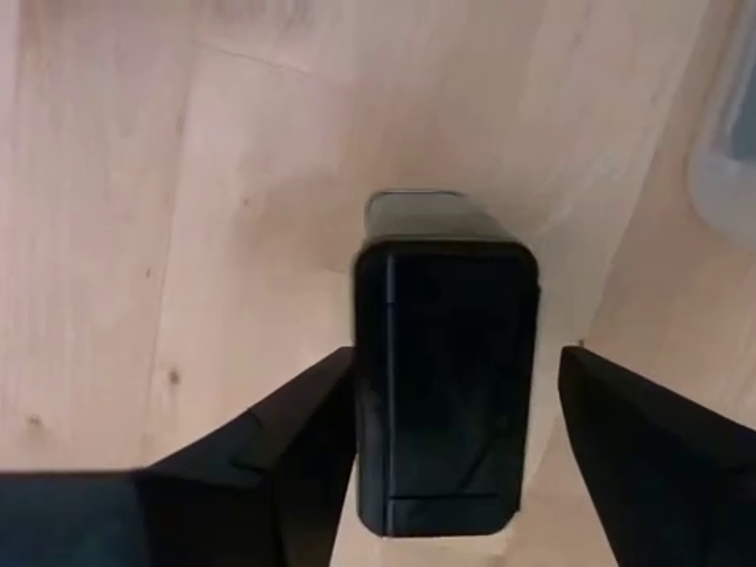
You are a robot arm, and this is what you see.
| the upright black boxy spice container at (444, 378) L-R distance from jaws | left by 0.4 cm |
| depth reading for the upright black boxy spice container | 8.7 cm |
